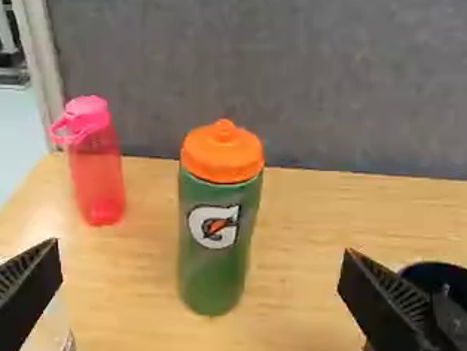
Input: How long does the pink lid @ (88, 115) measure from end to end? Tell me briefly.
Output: 0.072 m or so.
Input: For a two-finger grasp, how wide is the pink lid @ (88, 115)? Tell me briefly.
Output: Just about 0.045 m.
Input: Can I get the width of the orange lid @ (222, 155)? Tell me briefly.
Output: roughly 0.065 m
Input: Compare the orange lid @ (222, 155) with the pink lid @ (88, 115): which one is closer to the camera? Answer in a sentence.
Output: That would be the orange lid.
